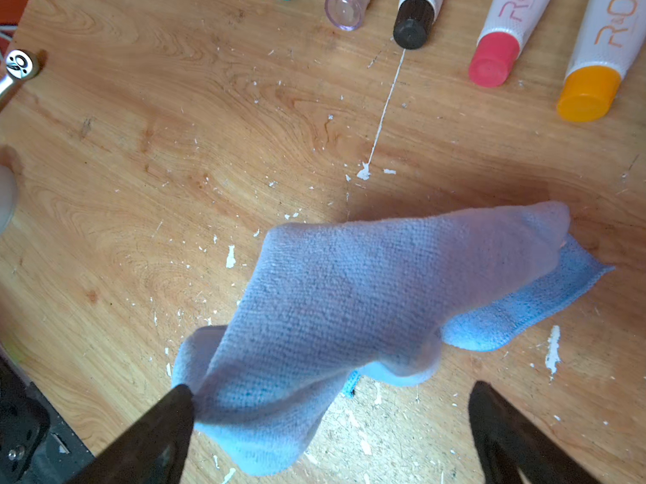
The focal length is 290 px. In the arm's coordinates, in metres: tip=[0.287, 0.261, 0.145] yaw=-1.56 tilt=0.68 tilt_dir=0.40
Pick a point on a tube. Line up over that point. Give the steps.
Tube: at (621, 9)
Where the gripper would land: (346, 382)
Error right in the image ~ 0.157 m
Error up in the image ~ 0.198 m
Image right, in the arm's axes = (cos(yaw), sin(yaw)) = (cos(-1.56), sin(-1.56)) = (0.011, -1.000)
Image up, in the arm's axes = (-sin(yaw), cos(yaw)) = (1.000, 0.011)
Move = error right * image right + error up * image up = 0.157 * (0.011, -1.000) + 0.198 * (1.000, 0.011) = (0.200, -0.155) m
Target = tip + move = (0.287, 0.261) + (0.200, -0.155) = (0.487, 0.106) m
Length of the move = sqrt(0.200**2 + (-0.155)**2) = 0.253 m
Lined up before the move (within 0.02 m)? 0.253 >= 0.02, so no
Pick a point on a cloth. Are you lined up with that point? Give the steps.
Cloth: at (442, 272)
Where the gripper would land: (346, 382)
Error right in the image ~ 0.037 m
Error up in the image ~ 0.040 m
Image right, in the arm's axes = (cos(yaw), sin(yaw)) = (cos(-1.56), sin(-1.56)) = (0.011, -1.000)
Image up, in the arm's axes = (-sin(yaw), cos(yaw)) = (1.000, 0.011)
Move = error right * image right + error up * image up = 0.037 * (0.011, -1.000) + 0.040 * (1.000, 0.011) = (0.040, -0.037) m
Target = tip + move = (0.287, 0.261) + (0.040, -0.037) = (0.327, 0.224) m
Length of the move = sqrt(0.040**2 + (-0.037)**2) = 0.054 m
Lined up (within 0.02 m)? 0.054 >= 0.02, so no
